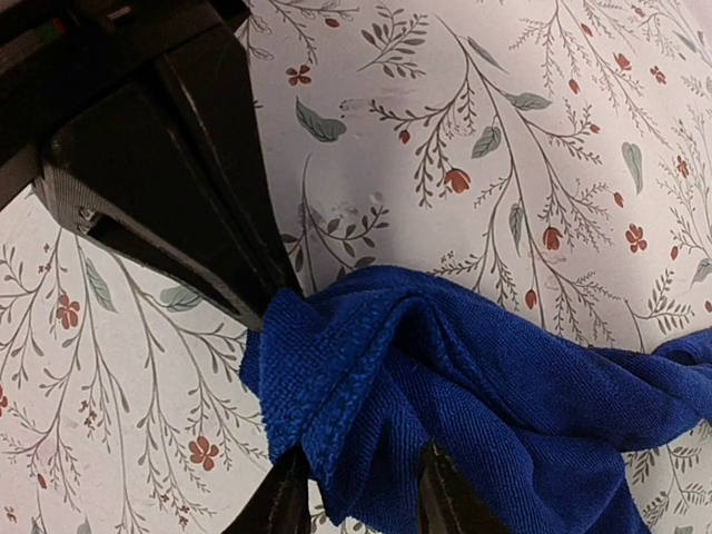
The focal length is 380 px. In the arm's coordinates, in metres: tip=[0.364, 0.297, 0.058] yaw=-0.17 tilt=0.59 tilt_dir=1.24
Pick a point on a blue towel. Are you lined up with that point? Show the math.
Blue towel: pixel (394, 394)
Where the gripper would land: (362, 458)
Error right in the picture ≈ 0.008 m
Error up in the picture ≈ 0.018 m
Picture right, in the arm's axes = (cos(yaw), sin(yaw)) = (cos(-0.17), sin(-0.17)) = (0.986, -0.169)
Picture up, in the arm's axes = (-sin(yaw), cos(yaw)) = (0.169, 0.986)
Move = error right · picture right + error up · picture up = 0.008 · (0.986, -0.169) + 0.018 · (0.169, 0.986) = (0.011, 0.016) m
Goal = tip + move = (0.364, 0.297) + (0.011, 0.016) = (0.375, 0.313) m
Length of the move = √(0.011² + 0.016²) = 0.019 m
Lined up (within 0.02 m)? 0.019 < 0.02, so yes
